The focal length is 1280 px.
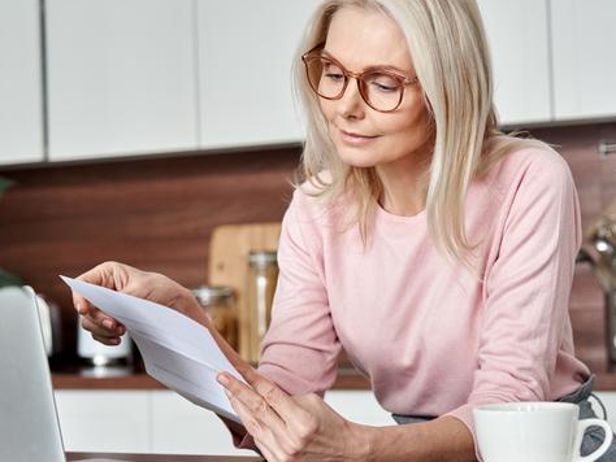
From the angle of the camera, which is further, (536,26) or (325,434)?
(536,26)

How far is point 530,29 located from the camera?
2.98 meters

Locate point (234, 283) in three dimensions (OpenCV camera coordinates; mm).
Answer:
(-201, 144, 3499)

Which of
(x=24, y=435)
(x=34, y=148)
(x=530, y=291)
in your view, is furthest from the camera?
(x=34, y=148)

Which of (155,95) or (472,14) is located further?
(155,95)

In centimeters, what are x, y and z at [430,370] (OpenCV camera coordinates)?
(17, 20, 179)

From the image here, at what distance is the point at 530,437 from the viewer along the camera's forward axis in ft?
3.90

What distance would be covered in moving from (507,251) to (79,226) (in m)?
2.39

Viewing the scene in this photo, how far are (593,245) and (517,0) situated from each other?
62 cm

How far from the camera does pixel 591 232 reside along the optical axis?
3052 millimetres

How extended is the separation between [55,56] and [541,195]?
2138 millimetres

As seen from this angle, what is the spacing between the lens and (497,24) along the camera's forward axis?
300 cm

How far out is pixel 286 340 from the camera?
5.99 ft

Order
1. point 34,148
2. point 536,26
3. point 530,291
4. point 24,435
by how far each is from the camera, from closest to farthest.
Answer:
point 24,435, point 530,291, point 536,26, point 34,148

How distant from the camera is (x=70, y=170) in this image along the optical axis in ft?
12.6

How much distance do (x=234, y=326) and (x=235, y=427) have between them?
1.74m

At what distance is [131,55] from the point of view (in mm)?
3408

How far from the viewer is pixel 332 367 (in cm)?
185

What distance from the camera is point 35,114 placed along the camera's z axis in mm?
3533

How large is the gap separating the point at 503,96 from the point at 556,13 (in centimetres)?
23

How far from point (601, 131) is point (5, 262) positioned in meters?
1.89

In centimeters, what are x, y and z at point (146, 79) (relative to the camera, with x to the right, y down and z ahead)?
(-43, -40, 339)

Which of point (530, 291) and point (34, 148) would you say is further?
point (34, 148)
